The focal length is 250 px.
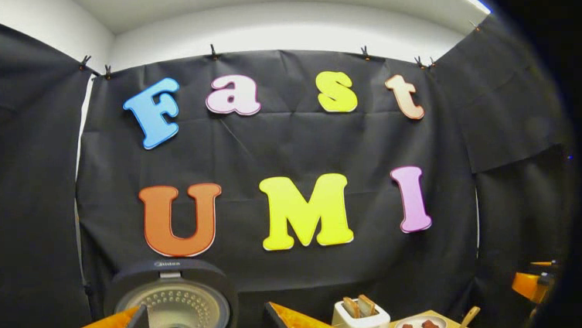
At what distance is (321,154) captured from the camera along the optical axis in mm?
943

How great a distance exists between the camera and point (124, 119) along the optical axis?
0.87 meters

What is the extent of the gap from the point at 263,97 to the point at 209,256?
0.73 meters

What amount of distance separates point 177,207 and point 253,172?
0.31 metres

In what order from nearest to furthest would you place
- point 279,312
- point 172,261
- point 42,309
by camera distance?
point 279,312 → point 172,261 → point 42,309

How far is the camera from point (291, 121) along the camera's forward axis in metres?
0.96

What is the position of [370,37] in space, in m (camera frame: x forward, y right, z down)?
(1.226, 0.530, -0.833)

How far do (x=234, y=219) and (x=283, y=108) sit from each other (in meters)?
0.53

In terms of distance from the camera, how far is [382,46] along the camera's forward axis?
119.4cm

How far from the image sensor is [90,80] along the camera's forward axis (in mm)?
895

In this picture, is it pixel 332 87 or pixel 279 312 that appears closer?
pixel 279 312

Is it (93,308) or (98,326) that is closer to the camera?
(98,326)

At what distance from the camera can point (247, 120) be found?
0.94 meters

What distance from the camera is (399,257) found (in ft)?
2.65

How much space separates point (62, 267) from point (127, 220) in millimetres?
354

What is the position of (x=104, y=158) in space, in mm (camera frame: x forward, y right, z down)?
(796, -740, -50)

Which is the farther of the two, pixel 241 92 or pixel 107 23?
pixel 107 23

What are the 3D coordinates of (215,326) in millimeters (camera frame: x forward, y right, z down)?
(319, -107, 311)

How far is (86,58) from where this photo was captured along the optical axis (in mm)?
796

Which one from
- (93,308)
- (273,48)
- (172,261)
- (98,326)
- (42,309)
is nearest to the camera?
(98,326)

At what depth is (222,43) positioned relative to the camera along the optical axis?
126.3 centimetres

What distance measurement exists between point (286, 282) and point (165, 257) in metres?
0.45

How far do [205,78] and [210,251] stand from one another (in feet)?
2.69
